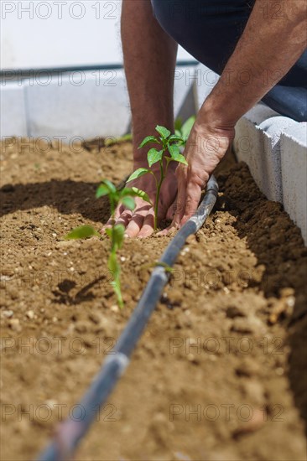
The estimated distance from the plant stem at <158, 195> to the green leaf at <81, 233> is 9 inches.
From the spot at pixel <42, 312> to the spot at pixel <304, 166> it is 15 inches.
The distance from the spot at pixel <158, 338> to the spot at pixel <171, 10> is 23 inches.
The range from the camera to the spot at pixel <42, 312> is 45 inches.
By my estimate, the green leaf at <81, 233> is 44 inches from the camera.
Between the plant stem at <158, 195> and the spot at pixel <158, 338>, the one that comes first in depth is the spot at pixel <158, 338>.
The spot at pixel <171, 10> is farther from the camera than the spot at pixel <304, 166> by 10 inches.
